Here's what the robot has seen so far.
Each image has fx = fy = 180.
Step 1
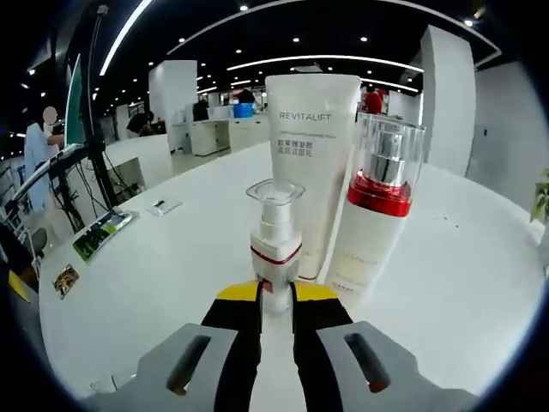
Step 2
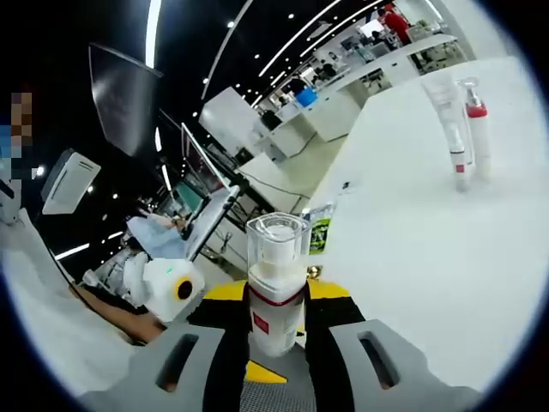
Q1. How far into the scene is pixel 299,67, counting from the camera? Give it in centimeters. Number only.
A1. 450.0

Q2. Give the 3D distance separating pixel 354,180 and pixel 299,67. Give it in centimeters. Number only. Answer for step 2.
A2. 581.0

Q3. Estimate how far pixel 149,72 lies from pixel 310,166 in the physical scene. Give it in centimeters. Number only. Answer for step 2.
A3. 268.0

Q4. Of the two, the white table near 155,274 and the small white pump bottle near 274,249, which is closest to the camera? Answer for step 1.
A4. small white pump bottle

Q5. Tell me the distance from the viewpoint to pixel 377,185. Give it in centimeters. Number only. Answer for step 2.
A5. 36.7

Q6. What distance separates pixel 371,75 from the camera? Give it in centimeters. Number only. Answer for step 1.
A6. 397.1

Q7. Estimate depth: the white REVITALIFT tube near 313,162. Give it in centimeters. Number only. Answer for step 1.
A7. 10.0

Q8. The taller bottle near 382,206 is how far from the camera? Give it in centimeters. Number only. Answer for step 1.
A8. 8.0

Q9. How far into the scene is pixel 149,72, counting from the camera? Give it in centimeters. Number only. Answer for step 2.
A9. 25.2

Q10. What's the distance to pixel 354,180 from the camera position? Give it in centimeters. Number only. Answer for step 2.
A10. 44.6

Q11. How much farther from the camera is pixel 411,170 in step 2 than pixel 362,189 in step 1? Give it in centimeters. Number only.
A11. 21.8

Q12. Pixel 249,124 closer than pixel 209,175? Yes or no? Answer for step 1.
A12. No

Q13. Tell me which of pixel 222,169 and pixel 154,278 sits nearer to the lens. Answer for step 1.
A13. pixel 154,278

